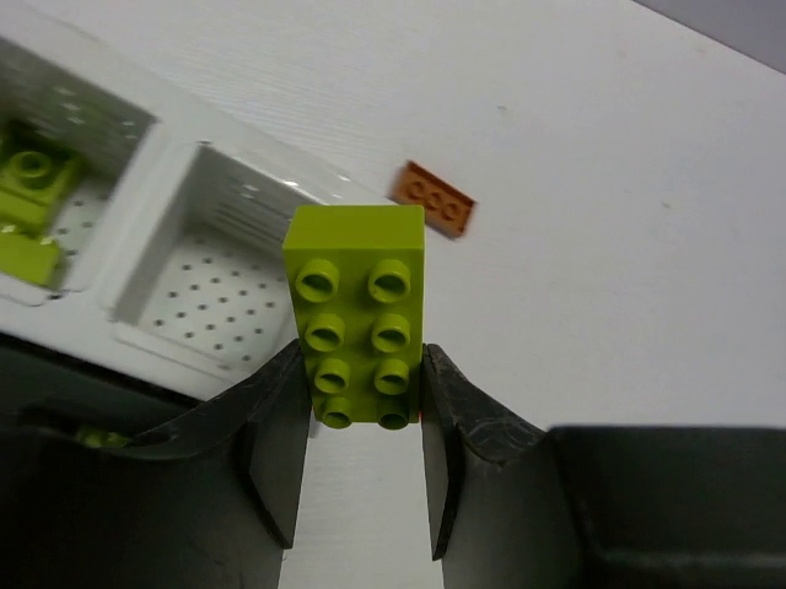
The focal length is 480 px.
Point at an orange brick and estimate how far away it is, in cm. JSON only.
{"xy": [448, 207], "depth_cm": 37.3}
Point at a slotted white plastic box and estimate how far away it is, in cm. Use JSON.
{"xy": [173, 295], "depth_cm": 27.5}
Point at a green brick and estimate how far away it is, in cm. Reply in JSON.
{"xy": [353, 258], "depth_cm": 10.8}
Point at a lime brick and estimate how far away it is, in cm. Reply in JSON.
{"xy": [28, 258], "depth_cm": 22.9}
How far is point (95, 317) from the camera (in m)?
0.16
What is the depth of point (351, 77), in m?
0.36
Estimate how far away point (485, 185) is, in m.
0.40
